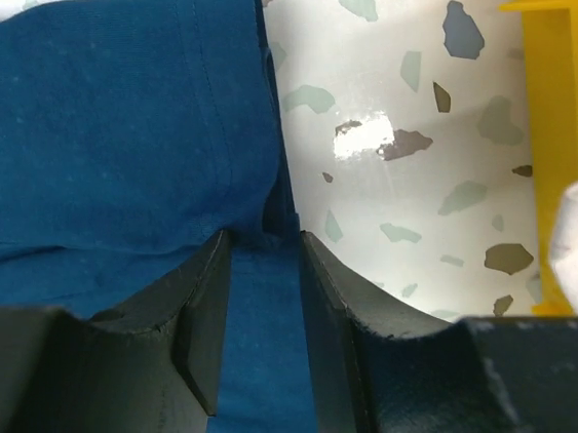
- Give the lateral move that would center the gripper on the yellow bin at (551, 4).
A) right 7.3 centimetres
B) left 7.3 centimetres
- A
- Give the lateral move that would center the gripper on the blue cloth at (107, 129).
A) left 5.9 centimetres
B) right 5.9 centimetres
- A
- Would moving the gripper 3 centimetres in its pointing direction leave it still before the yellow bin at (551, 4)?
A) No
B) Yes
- A
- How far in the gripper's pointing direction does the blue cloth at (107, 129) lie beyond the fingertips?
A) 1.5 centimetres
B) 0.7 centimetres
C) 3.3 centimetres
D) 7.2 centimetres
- C
